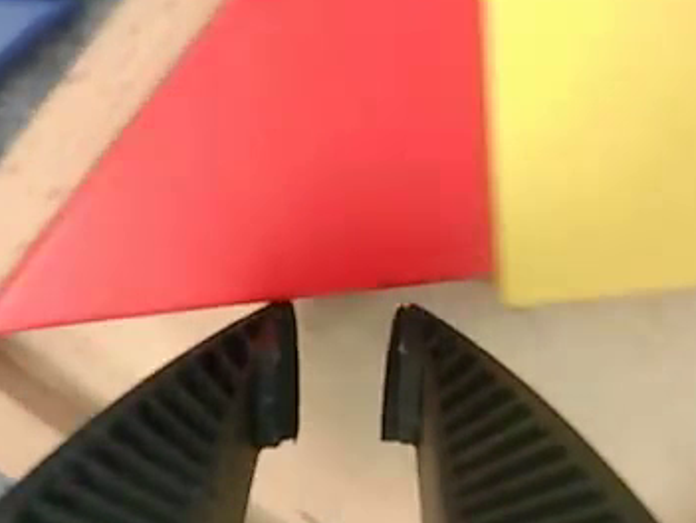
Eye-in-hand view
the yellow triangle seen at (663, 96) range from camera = 4.2 in
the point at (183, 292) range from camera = 4.5 in
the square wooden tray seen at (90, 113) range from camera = 4.3 in
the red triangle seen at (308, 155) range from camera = 4.3 in
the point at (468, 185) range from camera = 4.4 in
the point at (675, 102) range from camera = 4.2 in
